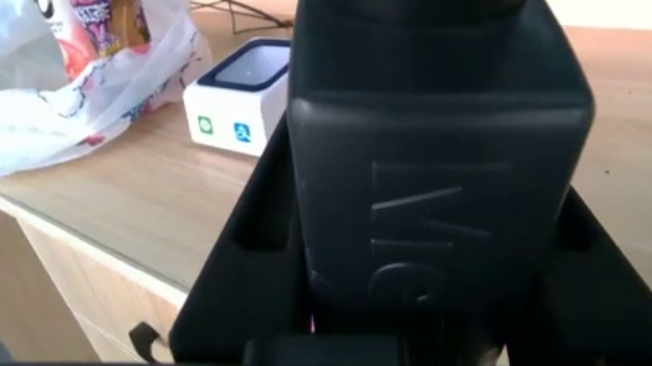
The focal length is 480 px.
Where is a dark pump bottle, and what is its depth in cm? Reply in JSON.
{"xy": [439, 75], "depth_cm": 5.6}
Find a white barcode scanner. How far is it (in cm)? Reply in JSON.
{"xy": [236, 97], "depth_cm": 40.3}
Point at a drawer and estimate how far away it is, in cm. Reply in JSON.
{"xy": [111, 302], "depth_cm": 39.7}
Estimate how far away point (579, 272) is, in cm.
7.6
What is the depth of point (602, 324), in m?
0.068
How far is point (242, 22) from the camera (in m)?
0.823
